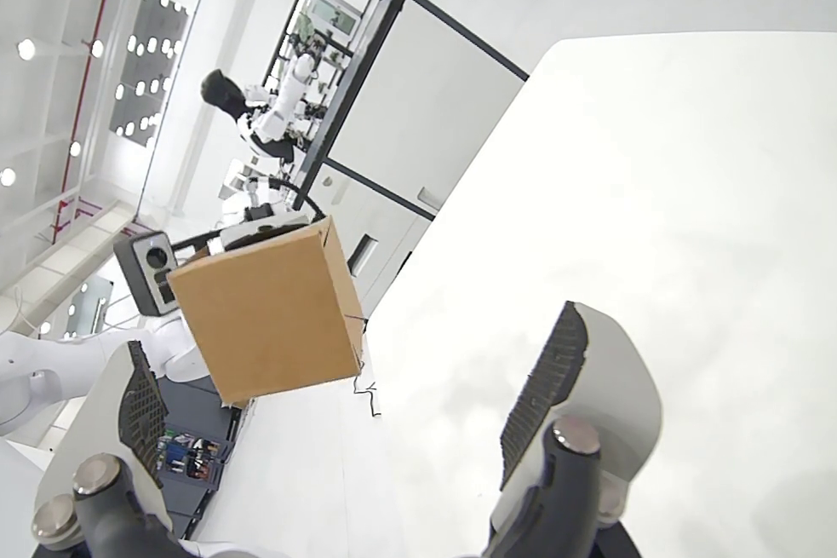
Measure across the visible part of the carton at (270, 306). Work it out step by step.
True span ≈ 7.8 cm
Edge pixels: (250, 246), (297, 387)
Span in pixels = √((297 - 250)² + (387 - 246)²) = 149 px
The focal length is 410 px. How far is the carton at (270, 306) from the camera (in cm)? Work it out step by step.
Distance = focal length · true span / span in pixels = 410 · 7.8 / 149 = 21.5 cm
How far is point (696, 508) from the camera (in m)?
0.234
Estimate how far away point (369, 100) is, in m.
0.859
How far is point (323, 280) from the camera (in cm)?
20.1
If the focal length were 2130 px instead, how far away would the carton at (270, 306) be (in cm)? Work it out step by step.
Distance = focal length · true span / span in pixels = 2130 · 7.8 / 149 = 111.5 cm
